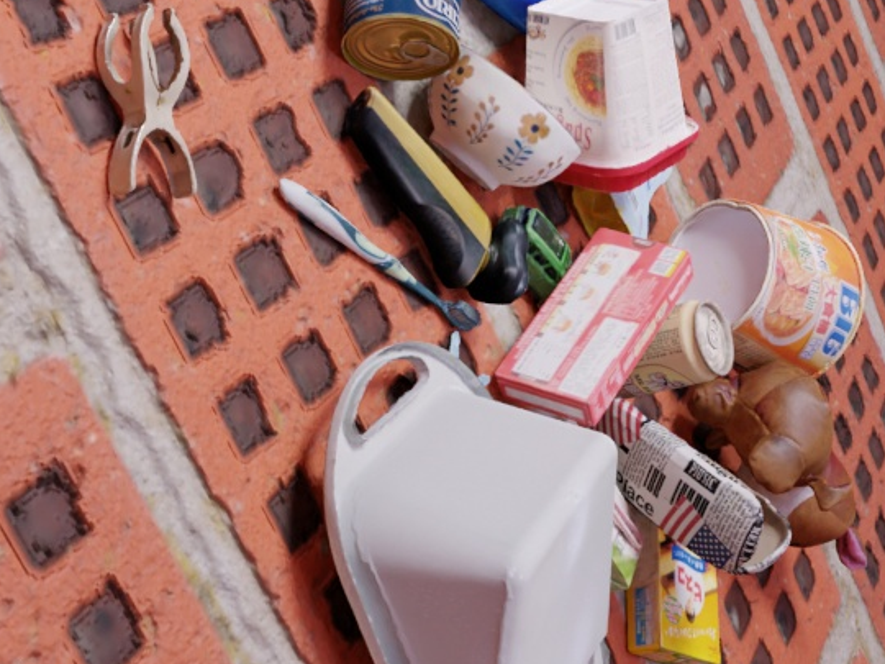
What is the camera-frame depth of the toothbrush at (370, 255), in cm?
93.5
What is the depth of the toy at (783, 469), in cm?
123.2
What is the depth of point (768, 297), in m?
1.188
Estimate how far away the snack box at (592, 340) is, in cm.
103.7
